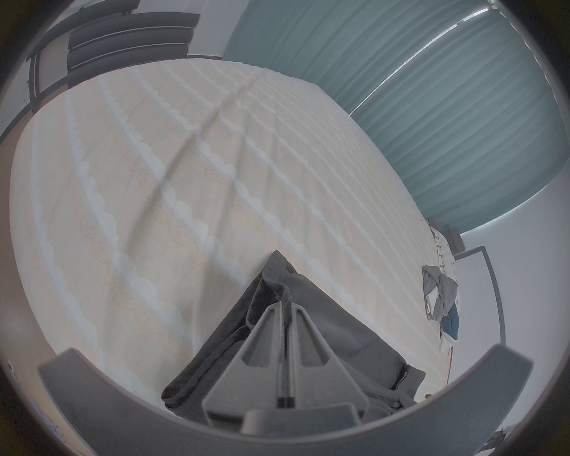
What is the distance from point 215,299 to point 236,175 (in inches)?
5.83

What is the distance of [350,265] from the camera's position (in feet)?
0.80

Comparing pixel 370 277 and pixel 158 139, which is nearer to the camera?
pixel 158 139

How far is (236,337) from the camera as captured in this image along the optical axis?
11.1 centimetres

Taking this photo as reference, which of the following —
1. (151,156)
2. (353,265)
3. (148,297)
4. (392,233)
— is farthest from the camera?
(392,233)

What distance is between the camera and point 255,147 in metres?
0.23

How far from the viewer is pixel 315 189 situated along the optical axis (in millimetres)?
270

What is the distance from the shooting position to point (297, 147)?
0.971ft

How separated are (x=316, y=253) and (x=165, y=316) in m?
0.19

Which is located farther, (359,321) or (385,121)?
(385,121)

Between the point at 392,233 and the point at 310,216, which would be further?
the point at 392,233

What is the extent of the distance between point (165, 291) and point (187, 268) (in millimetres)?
30

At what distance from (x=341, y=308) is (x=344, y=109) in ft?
5.18

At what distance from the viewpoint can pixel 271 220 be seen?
0.20 meters

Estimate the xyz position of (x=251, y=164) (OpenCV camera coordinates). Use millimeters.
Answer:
(-48, -94, 213)

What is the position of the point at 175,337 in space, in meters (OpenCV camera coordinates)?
(-0.092, 0.093, 0.096)

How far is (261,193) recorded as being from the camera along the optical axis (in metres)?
0.20

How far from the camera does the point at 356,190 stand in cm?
36.5

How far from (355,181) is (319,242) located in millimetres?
261

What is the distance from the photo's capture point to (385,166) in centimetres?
76.9

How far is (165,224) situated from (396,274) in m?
0.47

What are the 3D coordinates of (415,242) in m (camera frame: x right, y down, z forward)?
(0.575, 0.062, 0.544)

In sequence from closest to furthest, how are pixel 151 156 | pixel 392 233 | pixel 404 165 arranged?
pixel 151 156
pixel 392 233
pixel 404 165
